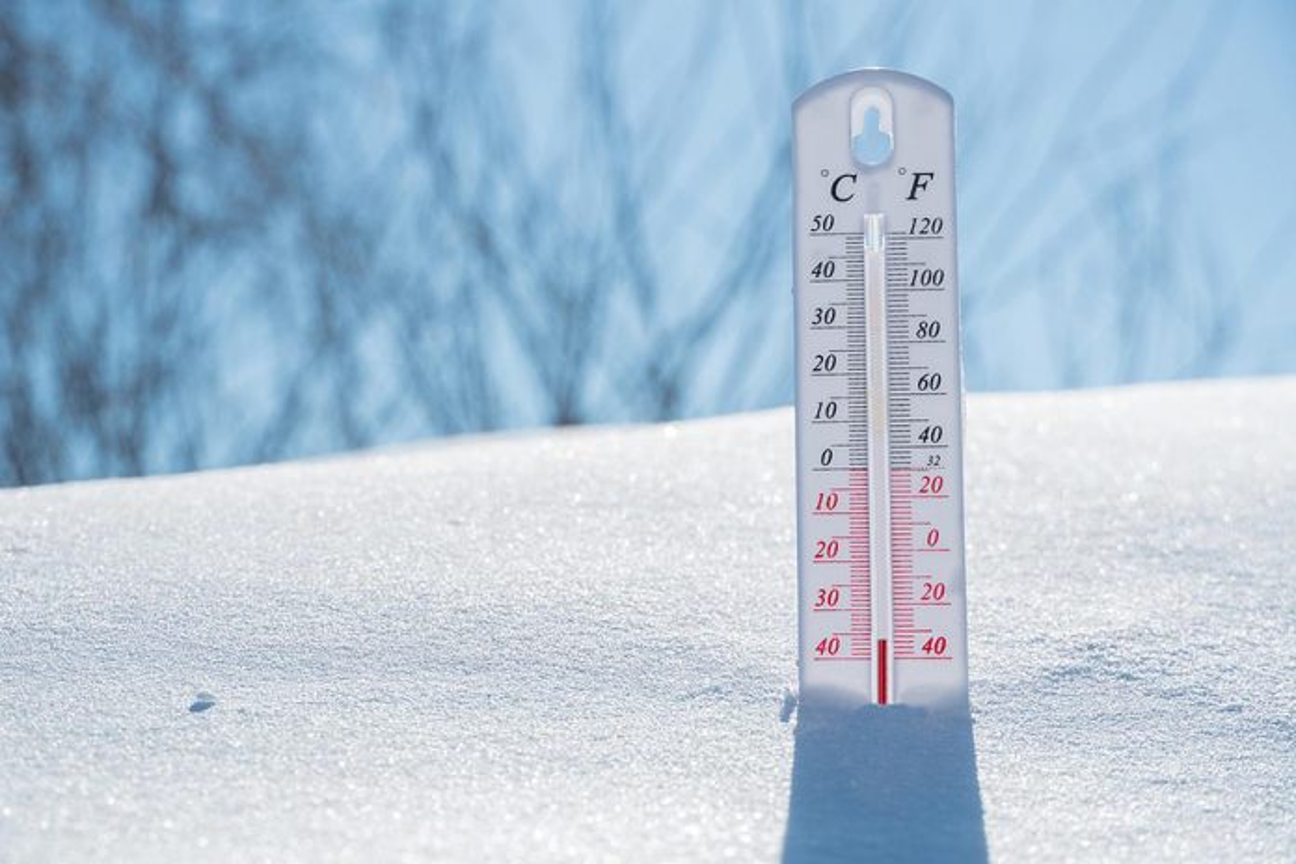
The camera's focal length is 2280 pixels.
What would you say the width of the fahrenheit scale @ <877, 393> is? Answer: 4.4 centimeters
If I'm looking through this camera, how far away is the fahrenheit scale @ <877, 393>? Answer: 61.2 centimeters
